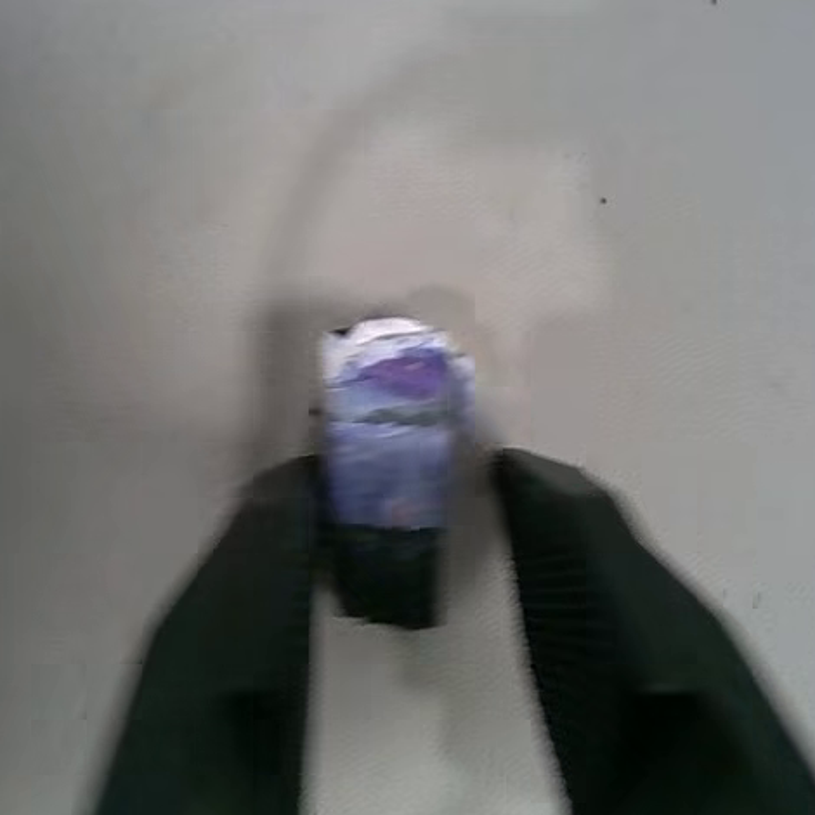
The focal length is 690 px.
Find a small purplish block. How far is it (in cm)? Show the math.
Location: (396, 406)
Opposite edges: (396, 318), (396, 625)
Size in the image = 625 - 318 = 307 px
Actual size ≈ 4.1 cm
Distance from the camera = focal length * actual size / size in the image = 690 * 4.1 / 307 = 9.2 cm
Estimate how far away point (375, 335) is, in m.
0.09
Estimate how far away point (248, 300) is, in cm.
12.0
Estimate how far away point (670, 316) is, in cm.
12.0
